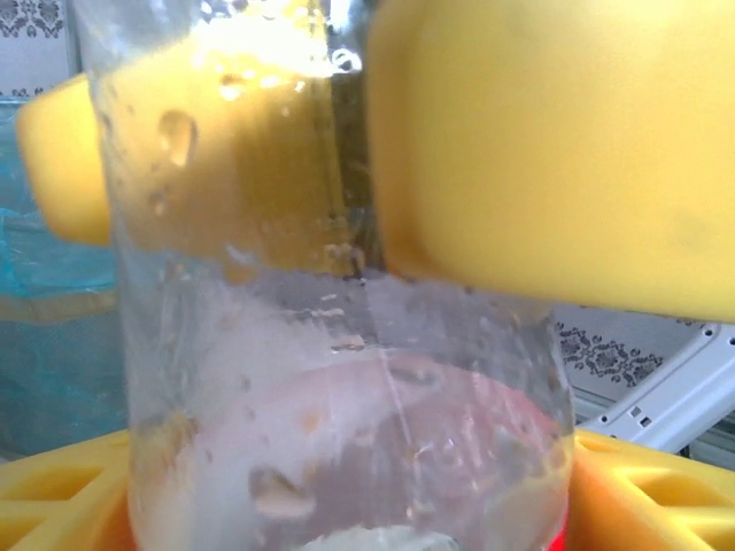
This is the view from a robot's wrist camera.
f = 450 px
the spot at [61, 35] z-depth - 633 mm
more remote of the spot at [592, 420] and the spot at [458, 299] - the spot at [592, 420]
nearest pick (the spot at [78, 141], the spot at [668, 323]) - the spot at [78, 141]
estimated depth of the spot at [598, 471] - 70 mm
